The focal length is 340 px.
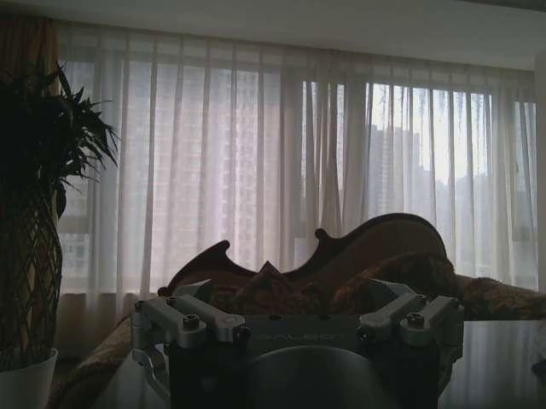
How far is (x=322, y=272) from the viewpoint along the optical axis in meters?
1.898

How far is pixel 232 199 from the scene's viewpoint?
2.453 m

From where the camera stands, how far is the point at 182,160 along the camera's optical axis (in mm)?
2408

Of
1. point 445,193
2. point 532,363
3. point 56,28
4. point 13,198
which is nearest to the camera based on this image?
point 532,363

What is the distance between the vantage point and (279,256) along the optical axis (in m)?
2.487

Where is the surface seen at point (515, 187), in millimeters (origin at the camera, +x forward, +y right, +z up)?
(2822, 2067, 170)

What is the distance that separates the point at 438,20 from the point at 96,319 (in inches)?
114.64

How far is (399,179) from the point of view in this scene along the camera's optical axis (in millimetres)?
2675

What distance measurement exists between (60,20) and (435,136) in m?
2.866

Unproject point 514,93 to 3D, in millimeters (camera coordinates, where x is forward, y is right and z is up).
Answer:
(2858, 2077, 982)

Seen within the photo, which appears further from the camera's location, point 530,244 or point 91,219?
point 530,244

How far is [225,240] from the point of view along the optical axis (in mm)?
1865

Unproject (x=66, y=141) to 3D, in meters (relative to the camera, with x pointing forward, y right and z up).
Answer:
(1.598, -0.994, 0.318)

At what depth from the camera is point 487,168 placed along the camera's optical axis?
2788 millimetres

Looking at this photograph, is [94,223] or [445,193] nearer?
[94,223]

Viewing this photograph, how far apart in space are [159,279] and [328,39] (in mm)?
2045

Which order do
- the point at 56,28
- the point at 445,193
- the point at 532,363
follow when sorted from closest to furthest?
1. the point at 532,363
2. the point at 56,28
3. the point at 445,193

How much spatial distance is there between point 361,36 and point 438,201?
1412 millimetres

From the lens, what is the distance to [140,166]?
2363 millimetres

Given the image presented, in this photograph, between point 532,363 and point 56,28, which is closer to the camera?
point 532,363

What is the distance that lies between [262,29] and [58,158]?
4.829ft

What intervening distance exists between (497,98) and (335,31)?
1.662 meters

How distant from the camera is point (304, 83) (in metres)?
2.576
